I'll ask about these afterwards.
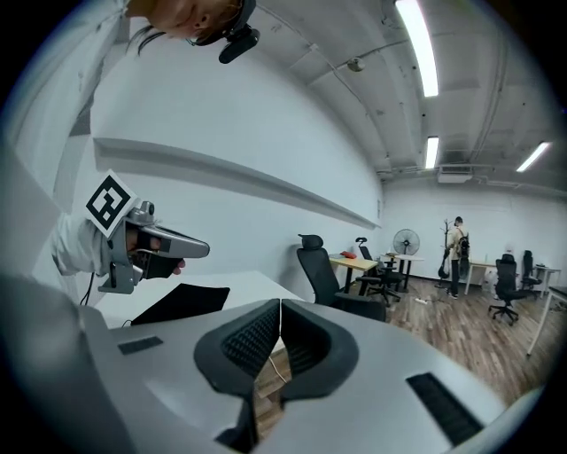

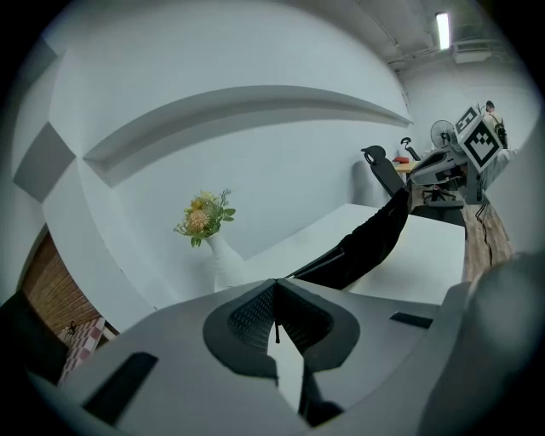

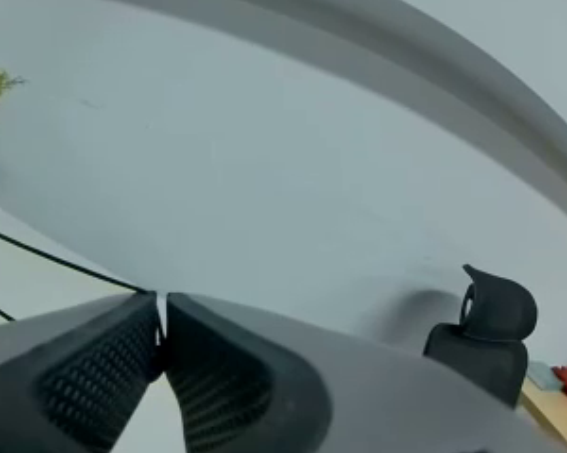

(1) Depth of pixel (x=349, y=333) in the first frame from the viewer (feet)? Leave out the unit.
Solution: 0.2
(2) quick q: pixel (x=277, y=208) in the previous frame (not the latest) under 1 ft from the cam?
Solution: nope
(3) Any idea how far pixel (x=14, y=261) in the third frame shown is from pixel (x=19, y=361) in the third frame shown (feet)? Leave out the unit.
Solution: 1.6
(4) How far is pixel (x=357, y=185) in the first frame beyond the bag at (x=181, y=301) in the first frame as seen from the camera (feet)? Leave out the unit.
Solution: 6.1
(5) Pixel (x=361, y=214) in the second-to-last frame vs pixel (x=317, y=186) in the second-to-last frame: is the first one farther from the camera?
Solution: nope
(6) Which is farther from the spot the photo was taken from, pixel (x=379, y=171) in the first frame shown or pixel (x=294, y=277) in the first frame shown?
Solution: pixel (x=379, y=171) in the first frame shown
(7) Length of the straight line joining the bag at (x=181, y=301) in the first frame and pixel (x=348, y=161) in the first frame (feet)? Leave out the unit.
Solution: 8.7
